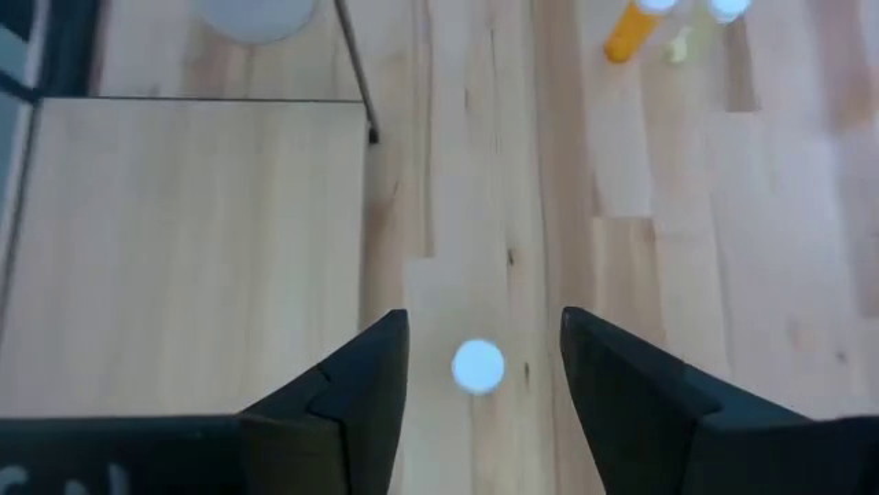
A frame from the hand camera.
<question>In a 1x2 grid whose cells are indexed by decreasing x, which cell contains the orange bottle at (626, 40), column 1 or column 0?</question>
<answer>column 0</answer>
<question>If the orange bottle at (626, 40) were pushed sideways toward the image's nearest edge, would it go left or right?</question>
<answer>right</answer>
